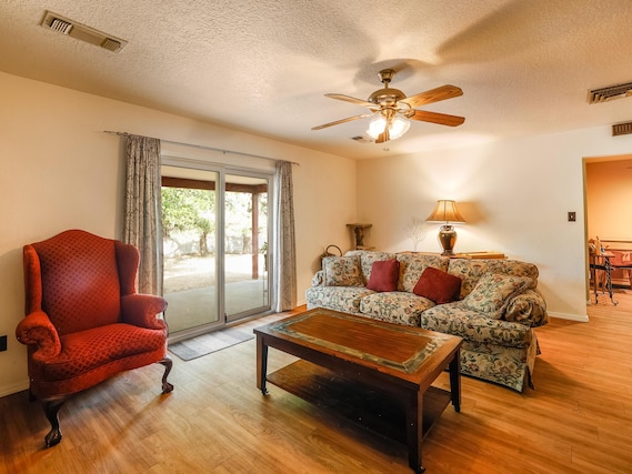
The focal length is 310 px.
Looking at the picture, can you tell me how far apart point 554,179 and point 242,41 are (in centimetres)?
425

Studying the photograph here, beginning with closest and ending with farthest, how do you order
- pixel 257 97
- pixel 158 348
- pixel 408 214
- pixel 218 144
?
pixel 158 348, pixel 257 97, pixel 218 144, pixel 408 214

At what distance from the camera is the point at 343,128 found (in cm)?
386

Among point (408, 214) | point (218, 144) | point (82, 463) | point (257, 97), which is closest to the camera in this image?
point (82, 463)

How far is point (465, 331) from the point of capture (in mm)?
2538

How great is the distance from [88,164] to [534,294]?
4.08m

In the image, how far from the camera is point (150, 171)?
10.3ft

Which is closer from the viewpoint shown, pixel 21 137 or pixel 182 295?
pixel 21 137

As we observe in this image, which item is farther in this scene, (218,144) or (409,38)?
(218,144)

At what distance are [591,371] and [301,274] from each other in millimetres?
3451

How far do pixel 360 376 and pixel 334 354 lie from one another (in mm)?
214

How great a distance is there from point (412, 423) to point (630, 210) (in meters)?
6.85

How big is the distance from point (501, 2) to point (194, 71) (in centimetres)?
208

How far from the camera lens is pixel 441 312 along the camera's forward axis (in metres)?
2.75

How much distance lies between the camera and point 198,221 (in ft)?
12.3

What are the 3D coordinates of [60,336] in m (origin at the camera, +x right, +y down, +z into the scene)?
(-1.87, 0.73, 2.29)

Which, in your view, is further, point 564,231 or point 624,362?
point 564,231

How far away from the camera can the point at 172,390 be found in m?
2.46

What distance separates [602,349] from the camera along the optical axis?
3066 mm

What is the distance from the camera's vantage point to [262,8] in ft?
5.60

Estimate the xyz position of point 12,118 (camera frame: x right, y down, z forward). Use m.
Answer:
(-2.39, -0.94, 2.48)

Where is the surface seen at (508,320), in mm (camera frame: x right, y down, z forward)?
(1537, 666, 2462)

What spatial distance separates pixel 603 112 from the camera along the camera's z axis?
332cm
